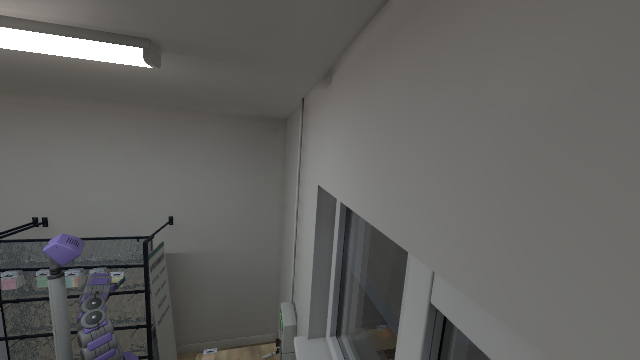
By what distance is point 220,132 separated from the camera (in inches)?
87.54

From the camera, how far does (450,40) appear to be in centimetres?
27.5

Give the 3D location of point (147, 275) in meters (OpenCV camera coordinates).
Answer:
(-1.343, 0.743, 1.746)

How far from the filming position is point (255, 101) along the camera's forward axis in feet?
4.91

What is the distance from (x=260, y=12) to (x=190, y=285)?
2.71 metres

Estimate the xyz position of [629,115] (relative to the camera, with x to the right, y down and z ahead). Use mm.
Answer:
(190, -40, 138)

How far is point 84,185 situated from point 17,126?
643mm

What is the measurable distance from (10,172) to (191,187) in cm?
137.9

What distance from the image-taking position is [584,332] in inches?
6.05

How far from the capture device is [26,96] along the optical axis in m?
1.84

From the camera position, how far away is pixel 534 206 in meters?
0.18

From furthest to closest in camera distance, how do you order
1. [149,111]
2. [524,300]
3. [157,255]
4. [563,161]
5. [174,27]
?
[149,111], [157,255], [174,27], [524,300], [563,161]

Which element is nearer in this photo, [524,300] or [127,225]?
[524,300]

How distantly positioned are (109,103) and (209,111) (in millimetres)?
815

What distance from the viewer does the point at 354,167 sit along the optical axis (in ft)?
1.82

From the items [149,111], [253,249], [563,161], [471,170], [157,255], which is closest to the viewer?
[563,161]

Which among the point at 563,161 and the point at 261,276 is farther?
the point at 261,276

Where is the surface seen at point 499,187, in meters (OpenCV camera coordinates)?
(0.170, 0.007, 0.212)

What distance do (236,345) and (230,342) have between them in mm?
82

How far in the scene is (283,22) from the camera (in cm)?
51.9

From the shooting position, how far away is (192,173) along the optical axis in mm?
2220

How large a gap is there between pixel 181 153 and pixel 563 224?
253.3 cm
